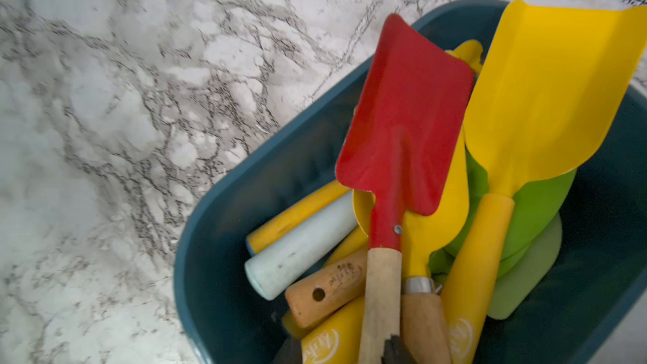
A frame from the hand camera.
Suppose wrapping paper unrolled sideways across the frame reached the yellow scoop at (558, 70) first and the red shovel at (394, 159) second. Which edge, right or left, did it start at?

Right

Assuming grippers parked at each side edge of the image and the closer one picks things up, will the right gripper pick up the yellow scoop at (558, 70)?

Yes

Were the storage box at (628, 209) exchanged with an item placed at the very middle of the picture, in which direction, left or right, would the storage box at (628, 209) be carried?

Left

